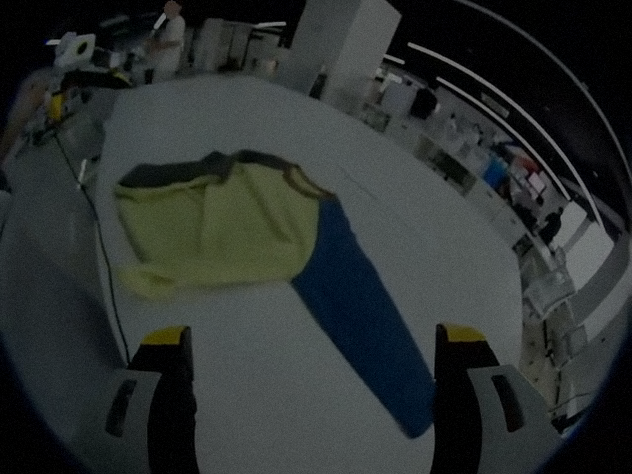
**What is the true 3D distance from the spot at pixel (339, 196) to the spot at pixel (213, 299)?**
~33.2 centimetres

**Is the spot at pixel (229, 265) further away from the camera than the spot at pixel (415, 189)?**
No

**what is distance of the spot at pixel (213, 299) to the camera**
~22.9 centimetres

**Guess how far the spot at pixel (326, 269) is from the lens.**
~30.9 centimetres

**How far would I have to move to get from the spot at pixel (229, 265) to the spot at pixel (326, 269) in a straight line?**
~14.0 centimetres

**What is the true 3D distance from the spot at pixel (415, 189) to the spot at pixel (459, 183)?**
~271.4 centimetres

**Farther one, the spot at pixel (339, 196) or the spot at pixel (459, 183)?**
The spot at pixel (459, 183)

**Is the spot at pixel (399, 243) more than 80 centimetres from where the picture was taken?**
No

